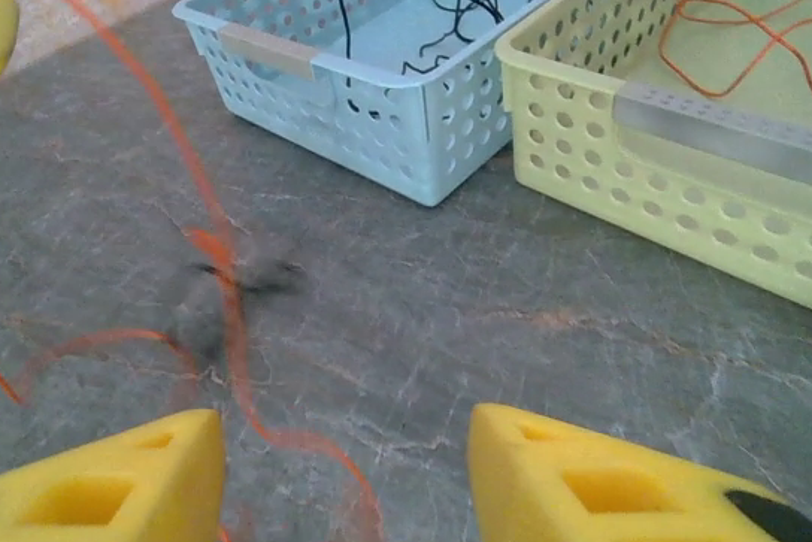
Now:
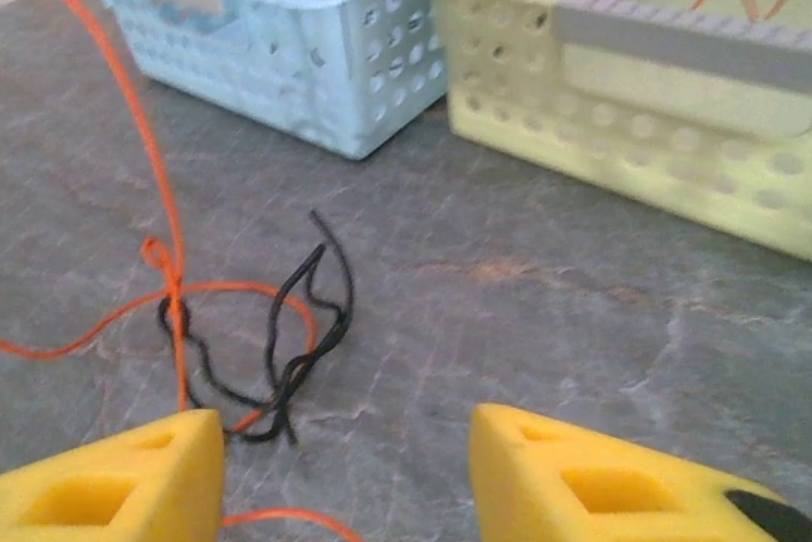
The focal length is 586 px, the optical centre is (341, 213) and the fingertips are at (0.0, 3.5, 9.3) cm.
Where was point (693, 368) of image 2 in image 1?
[733, 419]
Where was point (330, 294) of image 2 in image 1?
[409, 335]
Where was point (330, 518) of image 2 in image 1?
[417, 534]
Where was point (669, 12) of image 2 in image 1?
[718, 111]
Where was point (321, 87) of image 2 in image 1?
[400, 145]
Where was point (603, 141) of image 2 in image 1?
[656, 203]
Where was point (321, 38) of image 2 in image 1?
[403, 108]
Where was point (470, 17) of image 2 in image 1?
[537, 90]
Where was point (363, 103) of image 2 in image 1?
[437, 160]
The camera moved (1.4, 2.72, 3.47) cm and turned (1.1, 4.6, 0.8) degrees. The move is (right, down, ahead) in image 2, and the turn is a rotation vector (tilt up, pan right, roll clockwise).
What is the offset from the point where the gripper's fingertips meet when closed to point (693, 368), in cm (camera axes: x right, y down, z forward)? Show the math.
Match in image 1: (733, 419)
Lens distortion: small
Corrected for the turn = (733, 419) rotated by (-1.1, -4.6, -0.8) degrees = (673, 416)
Shift in y = 416 − 368 = 48 px
Pixels from centre = 416 − 213 = 203 px
Depth = (focal length × move down − pixels from centre × move ahead) ÷ shift = (586 × 2.72 − 203 × 3.47) ÷ 48 = (1593.92 − 704.41) ÷ 48 = 889.51 ÷ 48 = 18.5 cm
Right of the camera = (x − centre x) × depth ÷ focal length = (693 − 341) × 18.5 ÷ 586 = 11.1 cm
Down from the camera = (y − centre y) × depth ÷ focal length = (368 − 213) × 18.5 ÷ 586 = 4.9 cm
From the fingertips = (right, down, depth) − fingertips = (11.1, 4.9, 18.5) − (0.0, 3.5, 9.3) = (11.1, 1.4, 9.2) cm
Between the fingers? no
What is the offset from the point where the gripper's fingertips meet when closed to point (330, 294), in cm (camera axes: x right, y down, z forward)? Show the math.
Match in image 1: (409, 335)
Lens distortion: small
Corrected for the turn = (409, 335) rotated by (-1.1, -4.6, -0.8) degrees = (364, 345)
Shift in y = 345 − 294 = 51 px
Pixels from centre = 345 − 213 = 132 px
Depth = (focal length × move down − pixels from centre × move ahead) ÷ shift = (586 × 2.72 − 132 × 3.47) ÷ 51 = (1593.92 − 458.04) ÷ 51 = 1135.88 ÷ 51 = 22.3 cm
Right of the camera = (x − centre x) × depth ÷ focal length = (330 − 341) × 22.3 ÷ 586 = -0.4 cm
Down from the camera = (y − centre y) × depth ÷ focal length = (294 − 213) × 22.3 ÷ 586 = 3.1 cm
From the fingertips = (right, down, depth) − fingertips = (-0.4, 3.1, 22.3) − (0.0, 3.5, 9.3) = (-0.4, -0.4, 13.0) cm
Between the fingers? no
